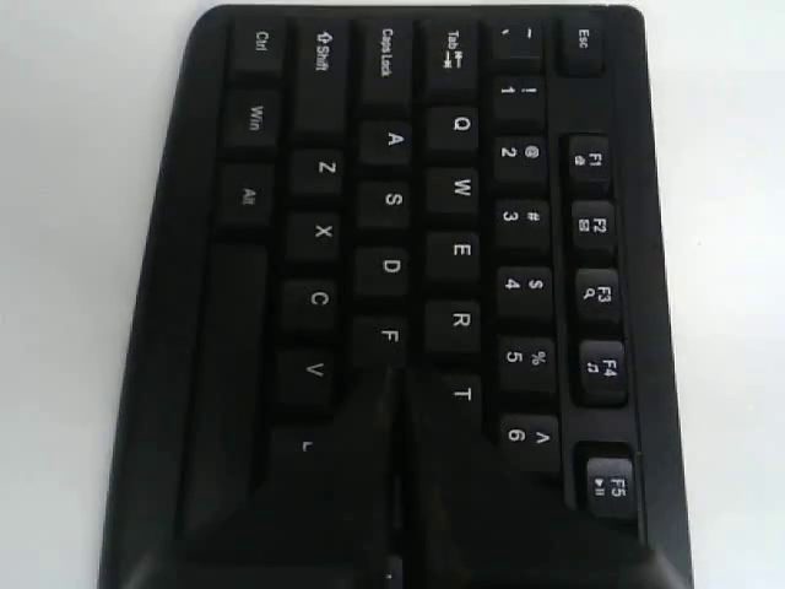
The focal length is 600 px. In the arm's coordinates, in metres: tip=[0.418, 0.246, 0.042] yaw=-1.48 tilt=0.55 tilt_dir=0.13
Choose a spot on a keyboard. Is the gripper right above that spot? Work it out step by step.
Keyboard: at (399, 187)
Spot straight below the gripper: (397, 428)
Error right in the picture ≈ 0.000 m
Error up in the picture ≈ 0.064 m
Picture right, in the arm's axes = (cos(yaw), sin(yaw)) = (cos(-1.48), sin(-1.48)) = (0.091, -0.996)
Picture up, in the arm's axes = (-sin(yaw), cos(yaw)) = (0.996, 0.091)
Move = error right · picture right + error up · picture up = 0.000 · (0.091, -0.996) + 0.064 · (0.996, 0.091) = (0.064, 0.006) m
New position = tip + move = (0.418, 0.246) + (0.064, 0.006) = (0.482, 0.252) m
Length of the move = √(0.064² + 0.006²) = 0.064 m
Lined up (within 0.02 m)? 0.064 ≥ 0.02, so no
